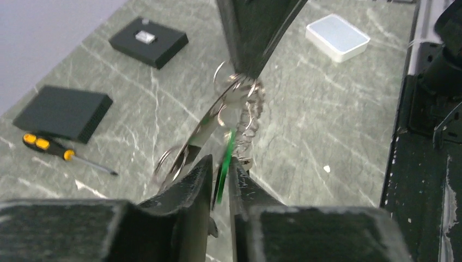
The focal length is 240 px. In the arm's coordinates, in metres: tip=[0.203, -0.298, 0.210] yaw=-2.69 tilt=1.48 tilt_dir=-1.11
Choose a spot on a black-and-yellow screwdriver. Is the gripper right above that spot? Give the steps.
Black-and-yellow screwdriver: pixel (42, 144)
Where the gripper would land: (247, 228)
Offset right in the picture ≈ -0.346 m
Offset up in the picture ≈ 0.134 m
Picture right, in the arm's axes = (cos(yaw), sin(yaw)) = (cos(-2.69), sin(-2.69)) = (-0.900, -0.436)
Picture up, in the arm's axes = (-sin(yaw), cos(yaw)) = (0.436, -0.900)
Move = offset right × picture right + offset up × picture up = -0.346 × (-0.900, -0.436) + 0.134 × (0.436, -0.900) = (0.370, 0.030) m
Target = tip + move = (0.203, -0.298) + (0.370, 0.030) = (0.573, -0.268) m
Length of the move = √(0.370² + 0.030²) = 0.371 m
Lined up (within 0.02 m)? 0.371 ≥ 0.02, so no
